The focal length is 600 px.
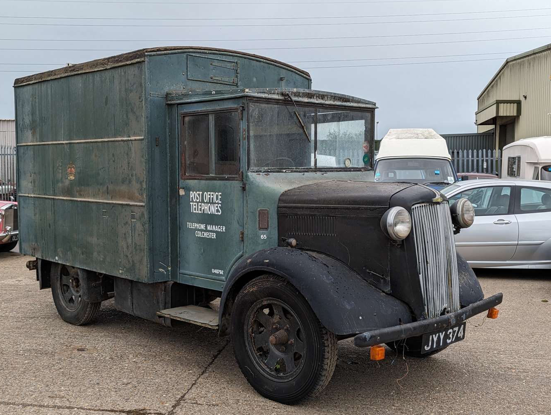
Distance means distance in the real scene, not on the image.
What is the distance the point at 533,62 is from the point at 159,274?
2135cm

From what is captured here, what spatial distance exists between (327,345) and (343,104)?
241 cm

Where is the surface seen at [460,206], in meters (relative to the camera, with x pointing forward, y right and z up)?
(5.07, 1.57, 0.01)

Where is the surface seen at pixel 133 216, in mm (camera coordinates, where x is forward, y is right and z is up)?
(5741, -1369, -85)

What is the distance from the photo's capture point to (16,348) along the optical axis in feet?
19.4

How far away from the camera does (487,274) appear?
9802 millimetres

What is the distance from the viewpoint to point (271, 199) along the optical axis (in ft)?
16.2

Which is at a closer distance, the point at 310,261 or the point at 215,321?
the point at 310,261

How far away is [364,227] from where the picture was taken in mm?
4470

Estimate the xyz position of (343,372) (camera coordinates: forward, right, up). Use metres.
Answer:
(5.19, 0.59, -1.43)

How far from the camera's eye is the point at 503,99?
27.8 meters

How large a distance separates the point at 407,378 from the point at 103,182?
3504 millimetres

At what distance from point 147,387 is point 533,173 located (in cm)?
1220

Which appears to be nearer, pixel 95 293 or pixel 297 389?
pixel 297 389

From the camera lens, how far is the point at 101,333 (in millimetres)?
6547

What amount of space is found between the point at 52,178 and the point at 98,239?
1.16 meters

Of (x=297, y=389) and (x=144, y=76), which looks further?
(x=144, y=76)

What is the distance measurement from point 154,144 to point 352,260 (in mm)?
2227

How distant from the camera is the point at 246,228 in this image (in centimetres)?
502

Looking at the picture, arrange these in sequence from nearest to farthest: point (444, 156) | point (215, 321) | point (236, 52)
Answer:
1. point (215, 321)
2. point (236, 52)
3. point (444, 156)

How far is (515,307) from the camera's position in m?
7.59

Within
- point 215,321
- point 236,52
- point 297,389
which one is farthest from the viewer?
point 236,52

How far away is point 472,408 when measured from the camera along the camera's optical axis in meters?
4.42
